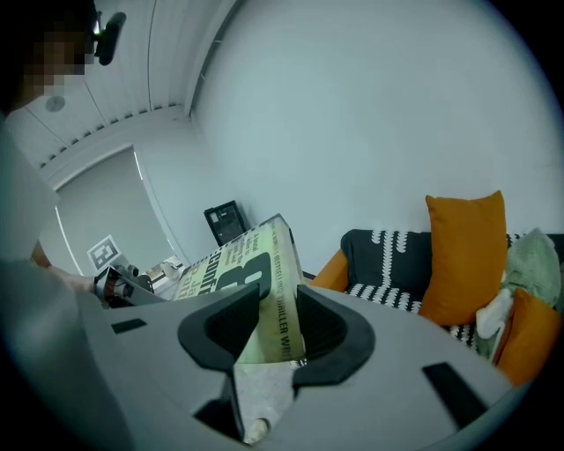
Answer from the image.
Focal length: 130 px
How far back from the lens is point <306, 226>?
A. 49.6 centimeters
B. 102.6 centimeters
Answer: B
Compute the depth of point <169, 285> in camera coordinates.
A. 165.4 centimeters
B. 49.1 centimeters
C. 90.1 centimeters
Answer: A
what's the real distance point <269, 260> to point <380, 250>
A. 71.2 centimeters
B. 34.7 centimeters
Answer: A
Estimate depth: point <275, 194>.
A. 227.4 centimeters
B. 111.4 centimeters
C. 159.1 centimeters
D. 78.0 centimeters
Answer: B
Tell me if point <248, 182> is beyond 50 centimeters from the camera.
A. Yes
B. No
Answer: A
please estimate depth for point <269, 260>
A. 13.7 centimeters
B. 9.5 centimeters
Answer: A
